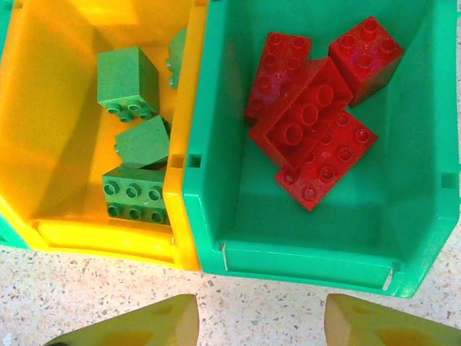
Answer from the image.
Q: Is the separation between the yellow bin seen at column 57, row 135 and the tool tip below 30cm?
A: Yep.
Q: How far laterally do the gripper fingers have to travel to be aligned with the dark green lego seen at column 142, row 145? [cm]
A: 8.3 left
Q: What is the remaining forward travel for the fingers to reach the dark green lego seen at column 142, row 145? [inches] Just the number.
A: 5.8
